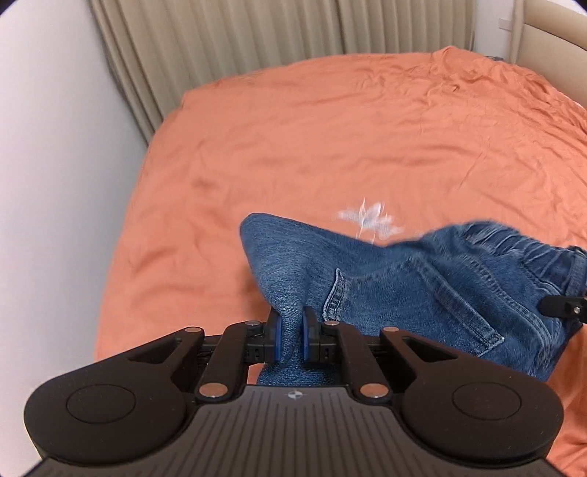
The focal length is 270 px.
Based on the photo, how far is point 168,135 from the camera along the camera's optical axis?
2.109ft

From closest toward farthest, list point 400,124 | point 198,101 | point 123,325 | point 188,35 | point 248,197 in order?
point 123,325 → point 248,197 → point 400,124 → point 198,101 → point 188,35

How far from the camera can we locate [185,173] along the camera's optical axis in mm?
440

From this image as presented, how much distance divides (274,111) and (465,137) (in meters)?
0.448

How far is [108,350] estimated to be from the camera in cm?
26.4

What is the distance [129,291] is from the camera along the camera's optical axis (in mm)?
298

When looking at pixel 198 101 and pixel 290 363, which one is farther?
pixel 198 101

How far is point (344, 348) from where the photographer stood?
0.083 m

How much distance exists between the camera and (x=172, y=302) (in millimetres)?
285

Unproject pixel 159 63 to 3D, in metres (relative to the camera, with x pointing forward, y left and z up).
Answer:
(1.089, 0.740, 0.977)

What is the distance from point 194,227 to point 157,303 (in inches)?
4.74

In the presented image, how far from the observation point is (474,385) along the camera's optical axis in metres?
0.053

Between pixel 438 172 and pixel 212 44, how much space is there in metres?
1.377

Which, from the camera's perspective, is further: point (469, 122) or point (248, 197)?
point (469, 122)

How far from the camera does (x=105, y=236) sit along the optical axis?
858 mm

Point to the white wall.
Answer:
[54,201]

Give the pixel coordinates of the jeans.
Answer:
(421, 290)

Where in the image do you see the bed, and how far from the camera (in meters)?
(330, 139), 0.486 meters

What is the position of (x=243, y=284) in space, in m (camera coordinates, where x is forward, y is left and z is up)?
(0.296, 0.059, -0.044)

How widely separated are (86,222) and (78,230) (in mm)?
57
